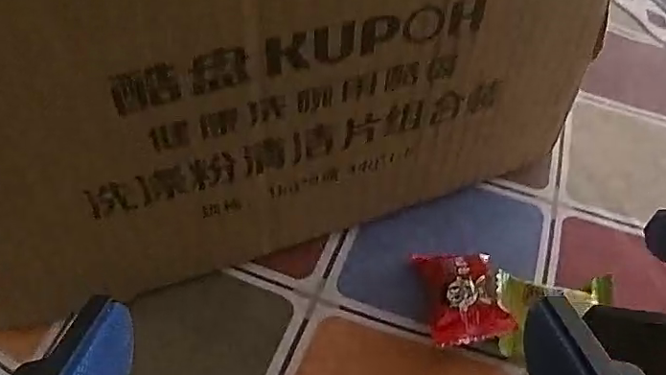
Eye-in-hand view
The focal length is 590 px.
**which is smaller irl, the red snack packet or the brown cardboard box seen at (155, 19)**
red snack packet

**Compared with the brown cardboard box seen at (155, 19), is the red snack packet on the right or the left in the picture?**
right

**If someone dragged the brown cardboard box seen at (155, 19) to the red snack packet, would that drag bring the object closer to the camera or farther from it?**
farther

**Determine whether the brown cardboard box seen at (155, 19) is down or up from the red snack packet in the image.**
up

